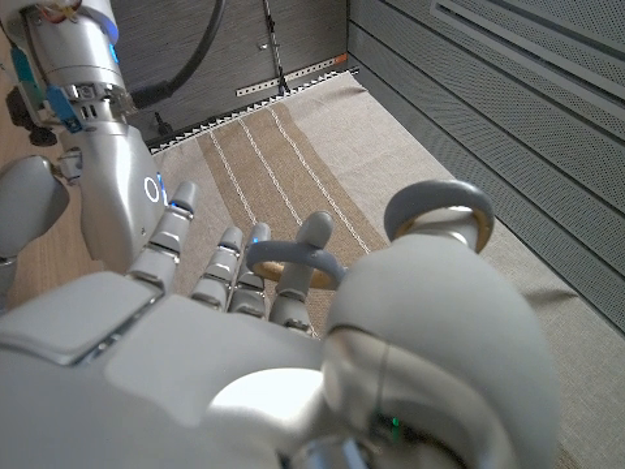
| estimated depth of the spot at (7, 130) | 35.0 cm |
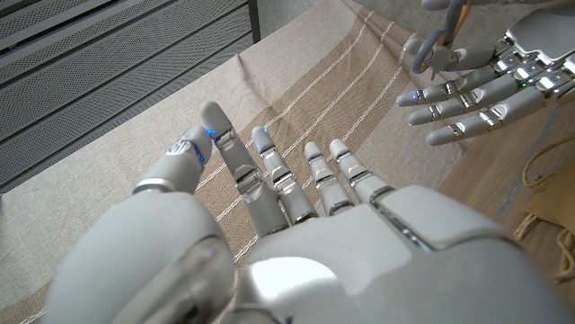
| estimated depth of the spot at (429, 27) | 81.9 cm |
